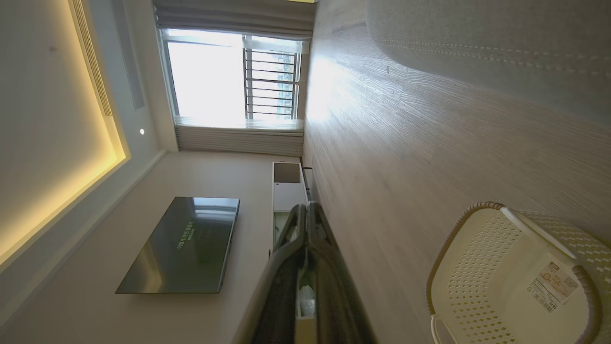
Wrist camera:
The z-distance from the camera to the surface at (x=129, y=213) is 247 centimeters.
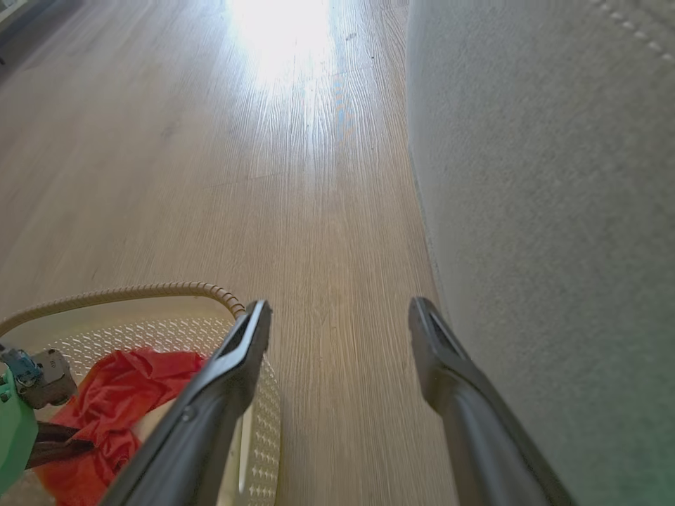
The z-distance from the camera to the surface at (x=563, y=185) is 11 centimeters.
